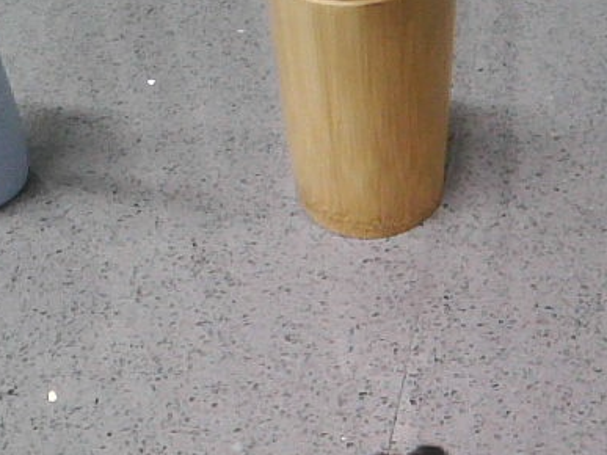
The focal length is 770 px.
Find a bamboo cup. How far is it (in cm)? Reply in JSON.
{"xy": [363, 10], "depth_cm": 28.5}
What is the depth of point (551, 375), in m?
0.339
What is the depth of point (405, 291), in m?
0.369
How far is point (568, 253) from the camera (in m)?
0.385
